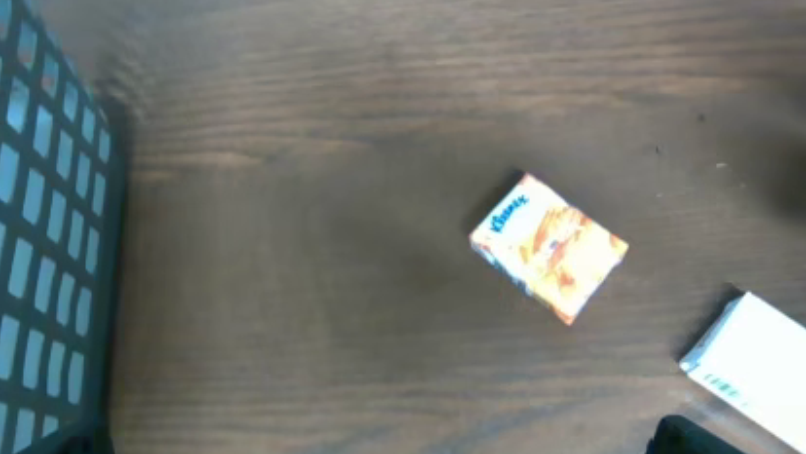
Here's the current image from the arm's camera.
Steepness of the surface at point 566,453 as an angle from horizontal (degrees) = 0
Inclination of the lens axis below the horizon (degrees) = 67
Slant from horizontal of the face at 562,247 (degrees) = 12
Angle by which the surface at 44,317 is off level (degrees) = 81
